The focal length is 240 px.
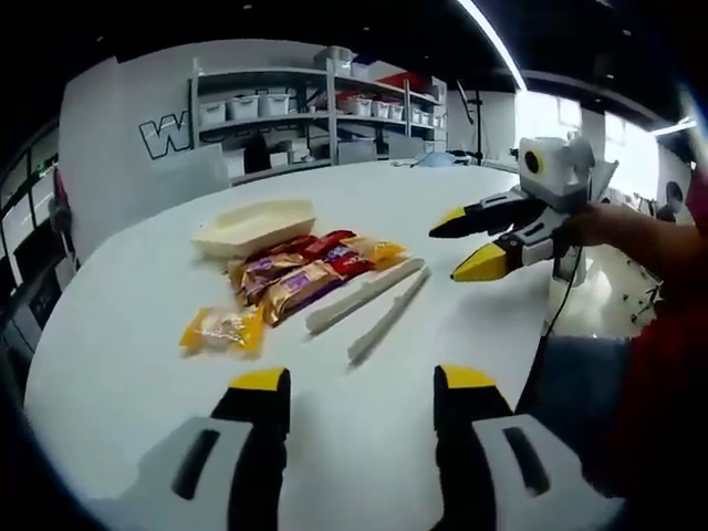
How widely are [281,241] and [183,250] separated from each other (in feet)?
0.730

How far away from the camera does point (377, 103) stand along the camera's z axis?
2485 millimetres

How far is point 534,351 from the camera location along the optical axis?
0.137 meters

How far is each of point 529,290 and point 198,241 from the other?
432 millimetres

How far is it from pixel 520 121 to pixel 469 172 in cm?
437.5

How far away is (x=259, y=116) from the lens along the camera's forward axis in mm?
1812

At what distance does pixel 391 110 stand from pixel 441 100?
1.899 meters

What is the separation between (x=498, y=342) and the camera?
0.152 meters

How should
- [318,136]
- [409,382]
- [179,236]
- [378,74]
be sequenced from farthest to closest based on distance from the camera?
[378,74] > [318,136] > [179,236] > [409,382]

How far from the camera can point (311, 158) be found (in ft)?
7.992

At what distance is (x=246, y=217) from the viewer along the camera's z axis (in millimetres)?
411

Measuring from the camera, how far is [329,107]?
2082 mm

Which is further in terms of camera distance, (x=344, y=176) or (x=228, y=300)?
(x=344, y=176)

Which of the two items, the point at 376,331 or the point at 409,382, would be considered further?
the point at 376,331

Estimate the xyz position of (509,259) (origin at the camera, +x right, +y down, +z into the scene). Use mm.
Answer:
(129, -6, 169)

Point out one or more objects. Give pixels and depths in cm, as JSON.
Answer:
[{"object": "cream boat-shaped container", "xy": [254, 227], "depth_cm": 38.8}, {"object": "round white table", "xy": [365, 454], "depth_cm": 9.3}]

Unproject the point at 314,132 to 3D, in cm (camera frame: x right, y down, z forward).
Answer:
(-56.6, -174.2, 264.5)

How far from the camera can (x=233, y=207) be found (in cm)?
58.0
